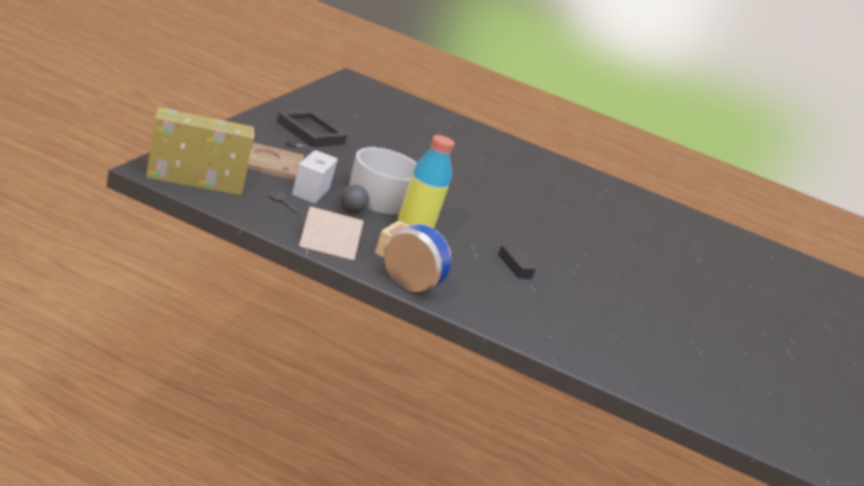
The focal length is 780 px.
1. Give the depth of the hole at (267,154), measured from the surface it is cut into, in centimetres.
around 0.5 cm
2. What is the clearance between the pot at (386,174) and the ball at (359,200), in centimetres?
around 1.0 cm
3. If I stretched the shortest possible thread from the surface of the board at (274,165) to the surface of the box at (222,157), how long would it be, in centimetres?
around 5.5 cm
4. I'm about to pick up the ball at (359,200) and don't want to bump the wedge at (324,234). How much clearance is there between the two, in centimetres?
around 7.2 cm
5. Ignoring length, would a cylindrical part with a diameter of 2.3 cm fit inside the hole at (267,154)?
yes
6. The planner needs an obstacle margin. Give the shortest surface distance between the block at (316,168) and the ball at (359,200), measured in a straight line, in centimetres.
around 3.0 cm
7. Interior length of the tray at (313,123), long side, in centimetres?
around 8.2 cm
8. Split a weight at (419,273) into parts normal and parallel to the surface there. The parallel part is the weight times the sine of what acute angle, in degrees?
around 90 deg
